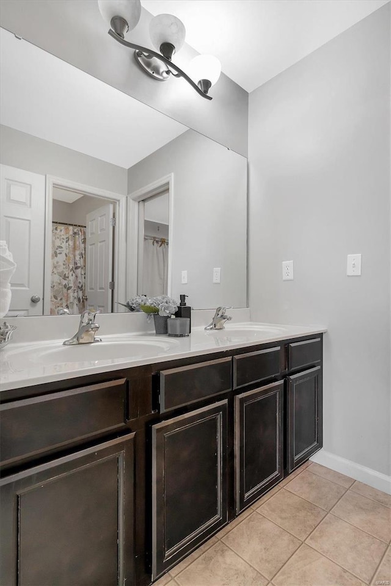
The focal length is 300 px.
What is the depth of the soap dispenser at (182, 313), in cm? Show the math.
Edges: (181, 294), (190, 333)
Physical span ≈ 20.9 cm
Apparent span = sqrt((190 - 181)^2 + (333 - 294)^2) = 40 px
Depth = focal length * physical span / apparent span = 300 * 20.9 / 40 = 156.8 cm
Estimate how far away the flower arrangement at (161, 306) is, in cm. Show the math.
Edges: (140, 303), (177, 308)
Physical span ≈ 18.9 cm
Apparent span = sqrt((177 - 140)^2 + (308 - 303)^2) = 37 px
Depth = focal length * physical span / apparent span = 300 * 18.9 / 37 = 153.2 cm
